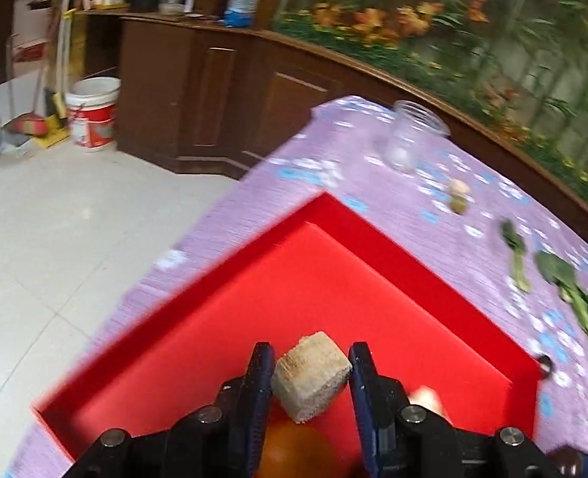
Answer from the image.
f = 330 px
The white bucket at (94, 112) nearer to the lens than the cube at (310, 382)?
no
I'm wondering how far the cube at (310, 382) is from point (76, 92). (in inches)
approx. 75.7 inches
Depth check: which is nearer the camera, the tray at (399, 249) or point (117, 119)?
the tray at (399, 249)
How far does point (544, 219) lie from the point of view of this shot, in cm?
approx. 54.0 centimeters
